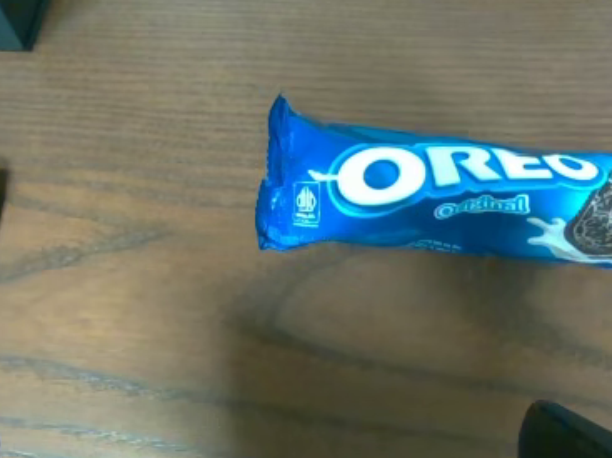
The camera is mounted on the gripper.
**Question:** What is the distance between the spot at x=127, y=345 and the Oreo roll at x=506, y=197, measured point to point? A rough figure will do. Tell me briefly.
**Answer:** Close to 0.15 m.

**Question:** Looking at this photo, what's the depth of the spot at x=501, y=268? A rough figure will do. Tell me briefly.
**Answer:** I'd say 0.22 m.

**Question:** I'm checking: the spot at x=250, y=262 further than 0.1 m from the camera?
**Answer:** Yes.

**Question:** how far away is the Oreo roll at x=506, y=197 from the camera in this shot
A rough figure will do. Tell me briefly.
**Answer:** It's 0.19 m away.

